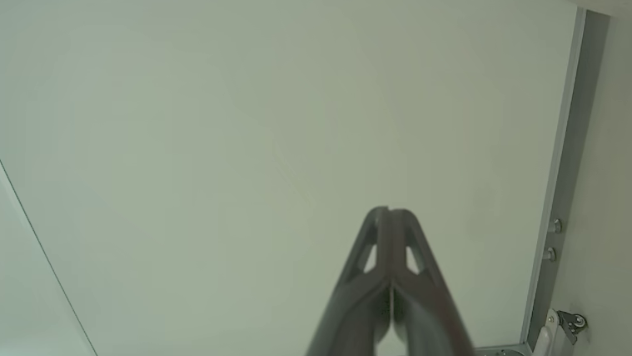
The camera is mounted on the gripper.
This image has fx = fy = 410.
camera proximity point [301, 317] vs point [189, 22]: point [189, 22]
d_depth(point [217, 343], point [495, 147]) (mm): 269
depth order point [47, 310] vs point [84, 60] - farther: point [47, 310]
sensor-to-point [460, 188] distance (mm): 871
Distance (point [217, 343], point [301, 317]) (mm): 235
